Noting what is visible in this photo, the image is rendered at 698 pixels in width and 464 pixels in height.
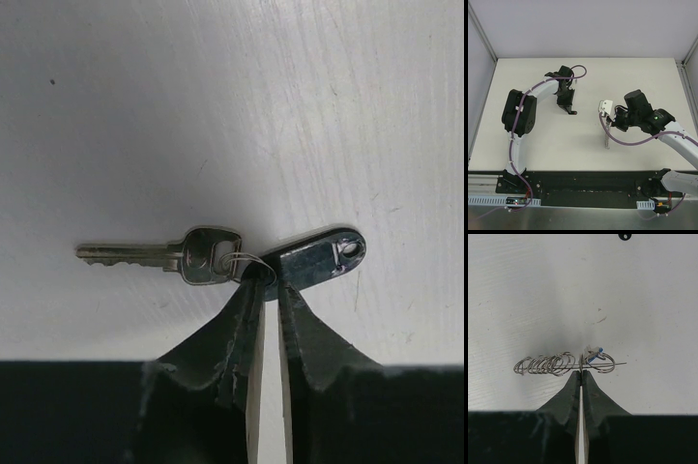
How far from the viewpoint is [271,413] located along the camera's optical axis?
222mm

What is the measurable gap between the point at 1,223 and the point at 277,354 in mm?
122

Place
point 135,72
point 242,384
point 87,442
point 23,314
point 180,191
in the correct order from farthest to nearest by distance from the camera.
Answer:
point 23,314
point 180,191
point 135,72
point 242,384
point 87,442

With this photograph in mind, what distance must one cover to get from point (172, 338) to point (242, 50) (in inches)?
4.49

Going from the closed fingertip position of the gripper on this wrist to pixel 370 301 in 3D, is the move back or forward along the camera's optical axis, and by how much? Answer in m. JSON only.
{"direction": "forward", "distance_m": 0.028}

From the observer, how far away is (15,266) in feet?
0.461

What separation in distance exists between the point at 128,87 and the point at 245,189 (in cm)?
4.5

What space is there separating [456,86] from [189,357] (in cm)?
11.0

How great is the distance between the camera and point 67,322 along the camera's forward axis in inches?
6.27

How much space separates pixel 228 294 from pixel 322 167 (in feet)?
0.200

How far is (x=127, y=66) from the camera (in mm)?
107

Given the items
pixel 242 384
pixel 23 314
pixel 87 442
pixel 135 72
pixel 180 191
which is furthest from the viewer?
pixel 23 314

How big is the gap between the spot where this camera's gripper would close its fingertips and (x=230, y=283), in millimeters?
17

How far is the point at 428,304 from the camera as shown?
0.184 meters

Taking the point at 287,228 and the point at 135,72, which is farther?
the point at 287,228

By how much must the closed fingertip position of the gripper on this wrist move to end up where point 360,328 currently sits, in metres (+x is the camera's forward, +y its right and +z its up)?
(0.039, 0.045, -0.025)

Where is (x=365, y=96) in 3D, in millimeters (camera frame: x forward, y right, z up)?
(120, 39, 39)

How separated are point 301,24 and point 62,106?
2.55 inches

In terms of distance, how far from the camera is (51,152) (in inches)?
4.68

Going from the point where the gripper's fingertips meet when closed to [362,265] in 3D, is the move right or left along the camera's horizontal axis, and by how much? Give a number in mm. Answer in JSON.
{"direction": "right", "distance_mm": 38}

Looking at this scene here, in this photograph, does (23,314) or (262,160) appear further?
(23,314)

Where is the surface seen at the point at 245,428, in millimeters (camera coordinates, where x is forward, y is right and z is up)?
(68, 2, -32)

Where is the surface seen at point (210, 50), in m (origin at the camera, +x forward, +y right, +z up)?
(0.107, -0.005, 0.046)

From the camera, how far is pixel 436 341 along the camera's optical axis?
205 mm

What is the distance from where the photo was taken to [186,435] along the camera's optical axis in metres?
0.043

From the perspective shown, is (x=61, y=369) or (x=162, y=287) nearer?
(x=61, y=369)

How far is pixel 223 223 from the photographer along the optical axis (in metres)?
0.141
